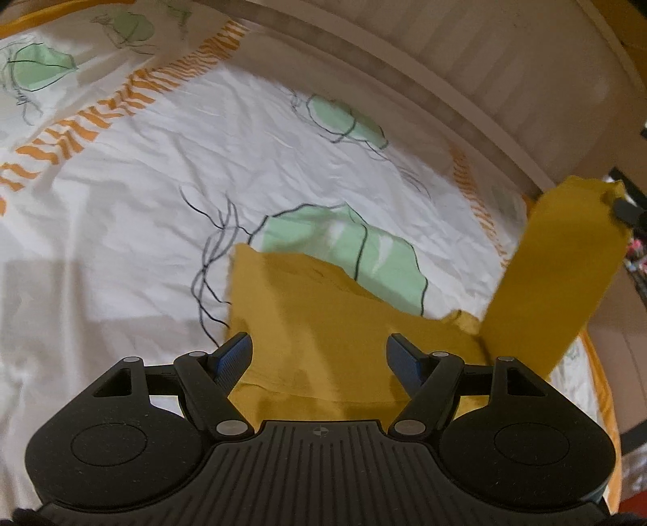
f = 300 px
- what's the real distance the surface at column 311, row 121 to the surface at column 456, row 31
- ~67.6 cm
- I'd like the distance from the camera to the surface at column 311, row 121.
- ~57.2 cm
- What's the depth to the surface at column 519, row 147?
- ~87.2 cm
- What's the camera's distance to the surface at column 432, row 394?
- ~7.4 cm
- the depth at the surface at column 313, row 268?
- ~32.1 cm
